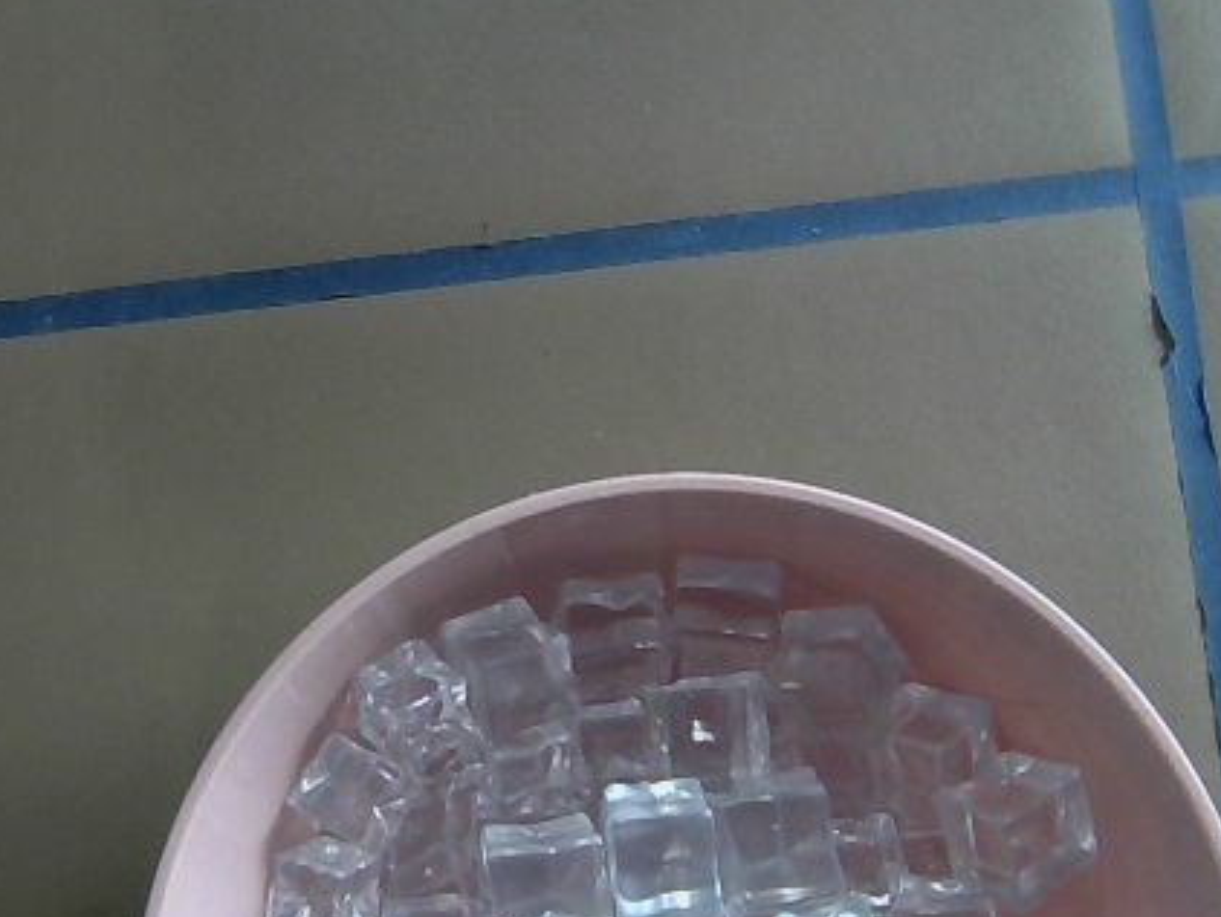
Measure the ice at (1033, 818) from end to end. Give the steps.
Actual size ≈ 3.1 cm
Endpoints: (959, 866), (1084, 787)
Size in the image = √((1084 - 959)² + (866 - 787)²) = 148 px
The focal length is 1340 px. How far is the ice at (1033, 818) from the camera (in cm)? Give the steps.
Distance = focal length · actual size / size in the image = 1340 · 3.1 / 148 = 28.1 cm
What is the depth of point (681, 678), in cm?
29.5
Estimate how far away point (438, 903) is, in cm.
29.2
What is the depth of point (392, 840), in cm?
29.3
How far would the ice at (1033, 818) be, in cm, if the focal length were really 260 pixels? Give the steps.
Distance = focal length · actual size / size in the image = 260 · 3.1 / 148 = 5.4 cm
